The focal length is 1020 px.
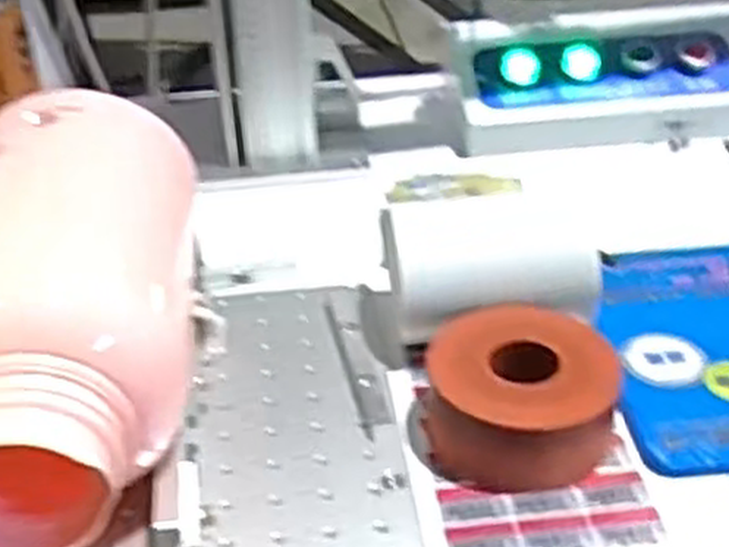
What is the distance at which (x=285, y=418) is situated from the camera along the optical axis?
550mm

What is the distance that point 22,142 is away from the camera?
520mm

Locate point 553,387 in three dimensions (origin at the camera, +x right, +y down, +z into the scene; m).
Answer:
(0.095, 0.058, 0.513)

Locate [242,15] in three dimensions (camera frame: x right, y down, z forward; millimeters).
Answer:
(-87, -185, 729)

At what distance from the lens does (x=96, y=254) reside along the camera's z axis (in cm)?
48.4

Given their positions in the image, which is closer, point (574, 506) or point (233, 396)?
point (574, 506)

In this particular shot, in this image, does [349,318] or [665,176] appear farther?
[665,176]

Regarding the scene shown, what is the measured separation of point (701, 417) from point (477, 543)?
155 millimetres

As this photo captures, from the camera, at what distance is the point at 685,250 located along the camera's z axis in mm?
681

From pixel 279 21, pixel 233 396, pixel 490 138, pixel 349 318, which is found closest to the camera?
pixel 233 396

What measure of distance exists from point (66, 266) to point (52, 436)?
103 millimetres

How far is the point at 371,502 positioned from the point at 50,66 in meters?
1.617

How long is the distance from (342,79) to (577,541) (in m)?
0.461

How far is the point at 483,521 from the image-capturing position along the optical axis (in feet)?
1.624

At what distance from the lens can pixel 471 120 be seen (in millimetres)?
798

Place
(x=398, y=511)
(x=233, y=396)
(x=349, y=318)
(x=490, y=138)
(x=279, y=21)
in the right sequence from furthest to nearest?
(x=490, y=138)
(x=279, y=21)
(x=349, y=318)
(x=233, y=396)
(x=398, y=511)

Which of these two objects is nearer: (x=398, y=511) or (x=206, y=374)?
(x=398, y=511)

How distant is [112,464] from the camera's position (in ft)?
1.355

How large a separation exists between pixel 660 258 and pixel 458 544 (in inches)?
11.17

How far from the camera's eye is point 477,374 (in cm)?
52.0

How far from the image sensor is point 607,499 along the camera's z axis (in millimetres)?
506

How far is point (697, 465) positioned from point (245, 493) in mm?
230

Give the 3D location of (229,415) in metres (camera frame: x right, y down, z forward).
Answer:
(-0.073, 0.077, 0.552)
